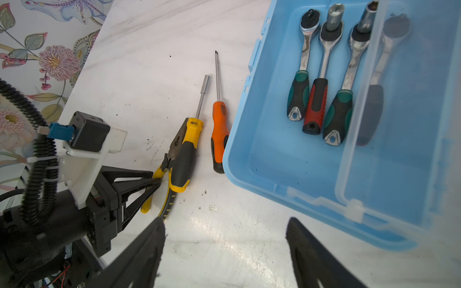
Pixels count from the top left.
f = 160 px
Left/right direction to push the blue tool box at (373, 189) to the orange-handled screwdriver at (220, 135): left.
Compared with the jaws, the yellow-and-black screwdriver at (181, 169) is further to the left in the image.
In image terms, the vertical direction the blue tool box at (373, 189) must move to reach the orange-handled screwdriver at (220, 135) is up.
